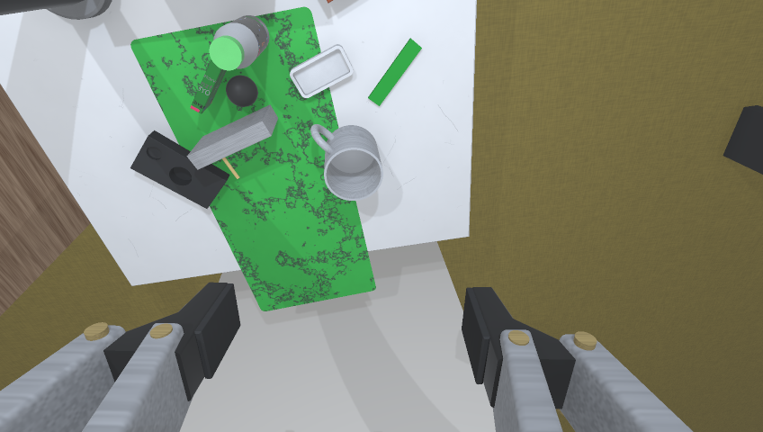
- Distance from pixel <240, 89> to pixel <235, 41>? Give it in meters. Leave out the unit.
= 0.120
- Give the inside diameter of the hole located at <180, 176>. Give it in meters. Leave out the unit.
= 0.031
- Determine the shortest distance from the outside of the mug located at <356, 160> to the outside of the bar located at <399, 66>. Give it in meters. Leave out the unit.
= 0.040
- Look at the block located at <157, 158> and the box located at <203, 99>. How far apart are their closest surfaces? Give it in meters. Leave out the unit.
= 0.081
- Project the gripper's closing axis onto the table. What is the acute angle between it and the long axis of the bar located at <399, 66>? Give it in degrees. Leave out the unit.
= 53
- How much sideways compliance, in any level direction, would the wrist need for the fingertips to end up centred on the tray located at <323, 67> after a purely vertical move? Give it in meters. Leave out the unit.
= 0.038
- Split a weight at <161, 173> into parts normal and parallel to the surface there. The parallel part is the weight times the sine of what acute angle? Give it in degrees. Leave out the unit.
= 0
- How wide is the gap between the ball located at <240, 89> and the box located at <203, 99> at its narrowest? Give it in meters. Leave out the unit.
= 0.009
